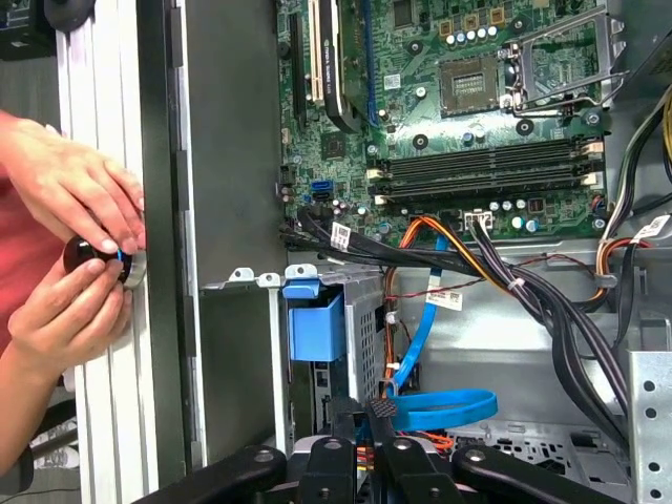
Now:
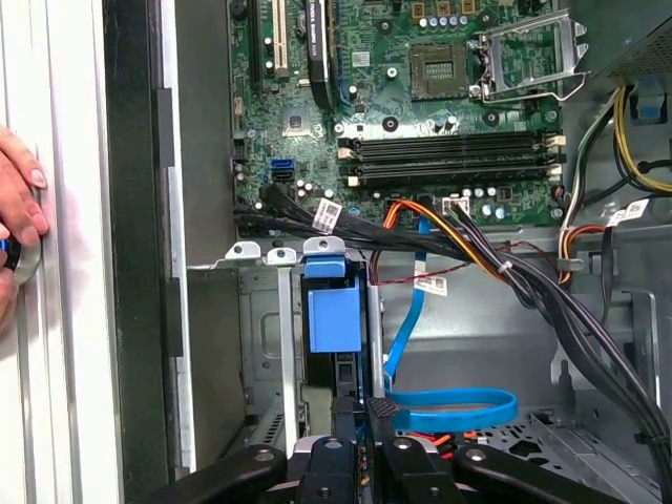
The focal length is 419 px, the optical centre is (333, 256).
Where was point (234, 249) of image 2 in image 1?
[235, 273]
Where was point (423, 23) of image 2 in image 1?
[451, 40]
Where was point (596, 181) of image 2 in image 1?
[652, 186]
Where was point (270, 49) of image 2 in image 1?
[309, 84]
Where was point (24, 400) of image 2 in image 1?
[138, 378]
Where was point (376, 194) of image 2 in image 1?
[403, 211]
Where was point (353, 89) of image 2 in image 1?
[382, 112]
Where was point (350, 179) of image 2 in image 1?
[376, 197]
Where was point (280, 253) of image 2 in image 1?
[269, 277]
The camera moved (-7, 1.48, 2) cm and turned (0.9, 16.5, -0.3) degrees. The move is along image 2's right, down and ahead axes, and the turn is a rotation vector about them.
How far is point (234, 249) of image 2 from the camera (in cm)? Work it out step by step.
Same point in image 1: (235, 273)
Lens distortion: small
Corrected for the turn = (235, 273) rotated by (-0.9, -16.5, 0.3) degrees = (94, 281)
Parallax in x = 94 − 234 = -140 px
Pixels from centre = 94 − 333 = -239 px
Depth = (focal length × move right − pixels from centre × move ahead) / parallax = (419 × (-7) − (-239) × 2) / (-140) = (-2933 − (-478)) / (-140) = -2455 / (-140) = 17.5 cm
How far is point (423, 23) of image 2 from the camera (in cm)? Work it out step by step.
Same point in image 1: (451, 40)
Lens distortion: small
Corrected for the turn = (451, 40) rotated by (-0.9, -16.5, 0.3) degrees = (328, 56)
Parallax in x = 328 − 423 = -95 px
Pixels from centre = 328 − 333 = -5 px
Depth = (focal length × move right − pixels from centre × move ahead) / parallax = (419 × (-7) − (-5) × 2) / (-95) = (-2933 − (-10)) / (-95) = -2923 / (-95) = 30.8 cm
